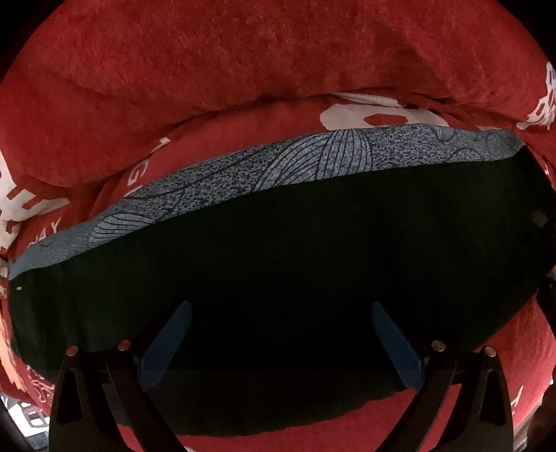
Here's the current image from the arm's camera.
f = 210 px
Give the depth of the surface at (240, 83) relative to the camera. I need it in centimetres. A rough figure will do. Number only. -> 11
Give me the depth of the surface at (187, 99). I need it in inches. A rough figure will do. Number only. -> 4
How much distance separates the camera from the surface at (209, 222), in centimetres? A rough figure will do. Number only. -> 13
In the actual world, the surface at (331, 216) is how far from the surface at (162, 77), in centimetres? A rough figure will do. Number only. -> 13
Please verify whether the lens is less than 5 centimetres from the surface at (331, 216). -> no
